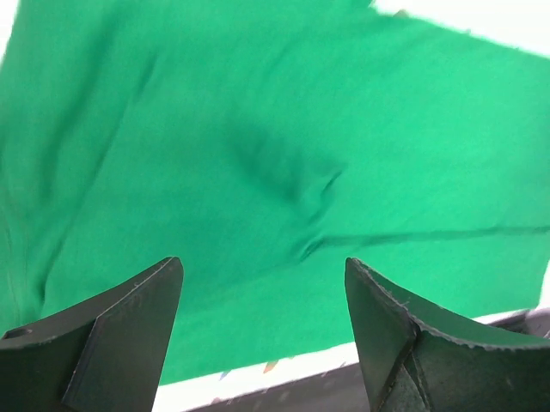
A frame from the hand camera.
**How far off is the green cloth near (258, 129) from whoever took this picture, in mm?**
241

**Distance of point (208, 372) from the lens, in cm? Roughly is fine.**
29

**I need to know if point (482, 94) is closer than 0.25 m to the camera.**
no

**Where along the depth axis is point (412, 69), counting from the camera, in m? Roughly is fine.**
0.28

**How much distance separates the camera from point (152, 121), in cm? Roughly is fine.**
21

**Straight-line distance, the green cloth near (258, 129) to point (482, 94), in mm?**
241

